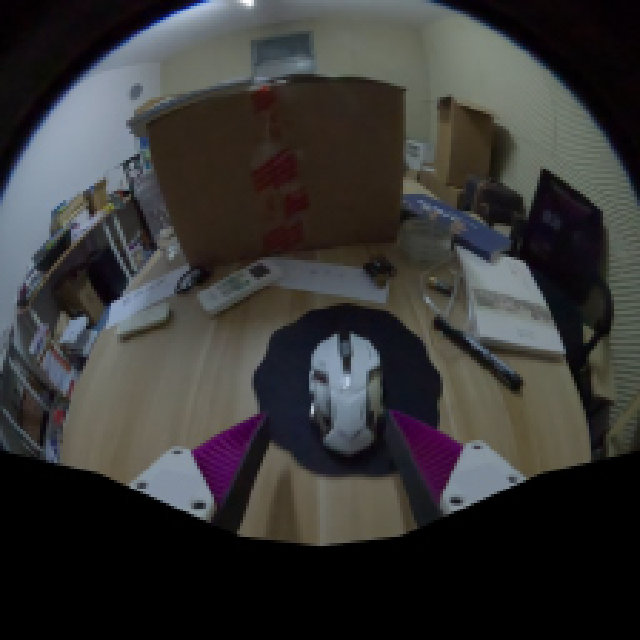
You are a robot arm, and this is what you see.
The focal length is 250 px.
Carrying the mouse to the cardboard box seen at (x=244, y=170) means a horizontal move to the left in the frame.
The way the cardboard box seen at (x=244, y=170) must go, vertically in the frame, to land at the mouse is down.
